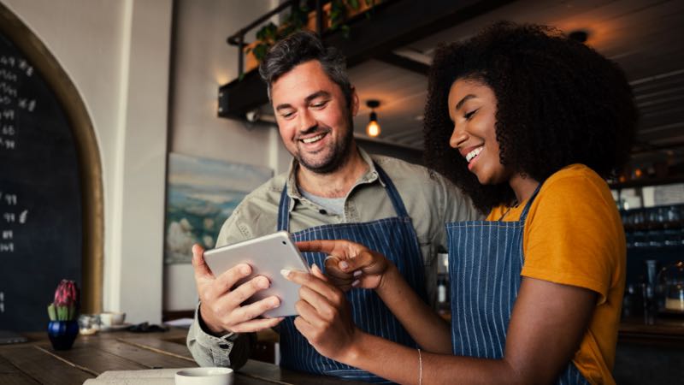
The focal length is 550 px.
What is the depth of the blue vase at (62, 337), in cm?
204.7
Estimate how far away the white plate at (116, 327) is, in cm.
281.2
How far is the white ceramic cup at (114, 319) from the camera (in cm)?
284.2
